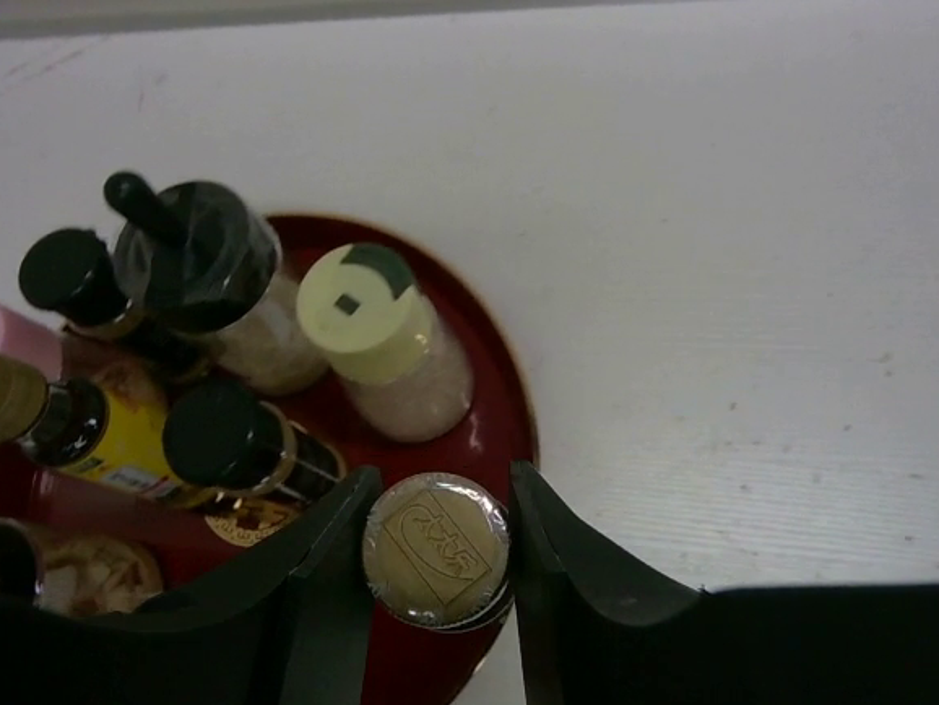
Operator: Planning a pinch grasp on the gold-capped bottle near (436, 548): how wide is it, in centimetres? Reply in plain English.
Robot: The real width of the gold-capped bottle near (436, 548) is roughly 2.7 cm.
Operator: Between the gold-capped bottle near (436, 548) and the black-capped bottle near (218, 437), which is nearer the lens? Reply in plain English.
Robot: Between the black-capped bottle near (218, 437) and the gold-capped bottle near (436, 548), the one closer to the camera is the gold-capped bottle.
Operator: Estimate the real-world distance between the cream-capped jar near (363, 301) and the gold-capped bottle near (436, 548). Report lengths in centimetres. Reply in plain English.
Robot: The estimated distance from the gold-capped bottle near (436, 548) to the cream-capped jar is 14.5 cm.
